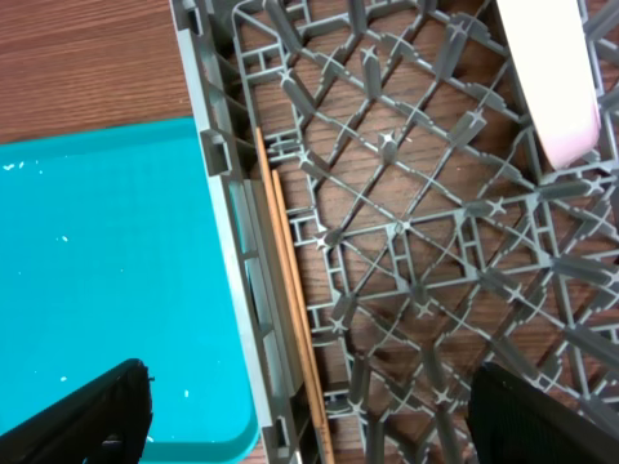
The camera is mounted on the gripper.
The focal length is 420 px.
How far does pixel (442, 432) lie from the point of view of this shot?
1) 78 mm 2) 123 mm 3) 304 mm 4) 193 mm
3) 304 mm
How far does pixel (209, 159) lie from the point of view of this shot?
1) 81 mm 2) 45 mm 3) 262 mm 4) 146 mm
3) 262 mm
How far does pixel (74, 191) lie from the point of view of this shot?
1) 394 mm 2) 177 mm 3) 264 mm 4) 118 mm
1) 394 mm
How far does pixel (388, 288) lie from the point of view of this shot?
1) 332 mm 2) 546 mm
1) 332 mm
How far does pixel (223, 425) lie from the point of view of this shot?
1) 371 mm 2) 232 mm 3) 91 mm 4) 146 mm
1) 371 mm
